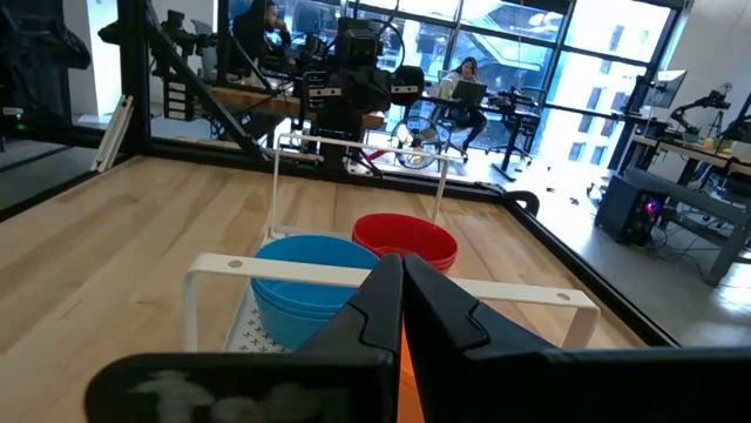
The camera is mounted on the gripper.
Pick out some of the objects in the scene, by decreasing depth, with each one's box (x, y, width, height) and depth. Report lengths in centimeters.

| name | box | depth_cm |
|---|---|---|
| black office chair | [429, 105, 39, 58] | 446.5 |
| laptop | [452, 80, 35, 26] | 433.0 |
| computer monitor | [645, 70, 43, 38] | 376.4 |
| black computer tower | [595, 176, 72, 70] | 320.8 |
| red plastic bowl | [352, 214, 106, 56] | 47.8 |
| blue plastic bowl | [252, 235, 127, 79] | 39.2 |
| blue plastic bowl | [256, 295, 75, 55] | 29.7 |

